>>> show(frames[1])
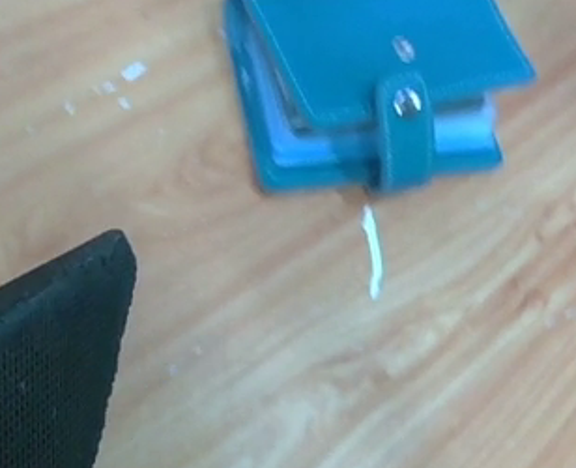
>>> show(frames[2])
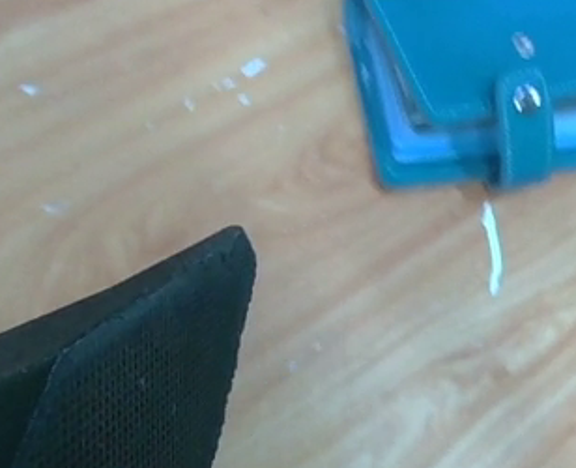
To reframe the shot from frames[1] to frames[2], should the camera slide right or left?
left
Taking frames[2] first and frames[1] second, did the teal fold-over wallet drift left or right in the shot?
left
